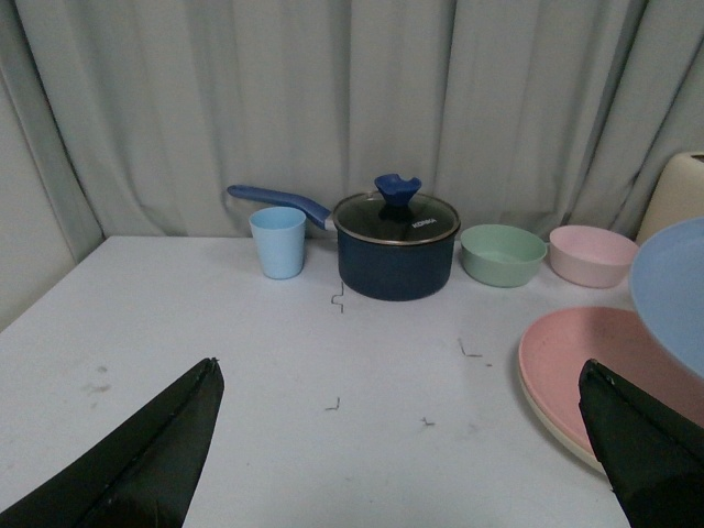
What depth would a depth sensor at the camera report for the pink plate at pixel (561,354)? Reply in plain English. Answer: Somewhere near 18.3 inches.
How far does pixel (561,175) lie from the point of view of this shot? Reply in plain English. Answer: Around 25.0 inches.
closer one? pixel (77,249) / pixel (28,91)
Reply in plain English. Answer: Pixel (28,91) is nearer.
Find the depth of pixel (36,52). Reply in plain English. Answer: 21.6 inches, roughly.
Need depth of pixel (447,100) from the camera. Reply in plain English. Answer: It's about 22.4 inches away.
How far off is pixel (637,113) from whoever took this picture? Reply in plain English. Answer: That's 22.7 inches.
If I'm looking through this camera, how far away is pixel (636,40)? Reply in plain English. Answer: Roughly 21.1 inches from the viewpoint.
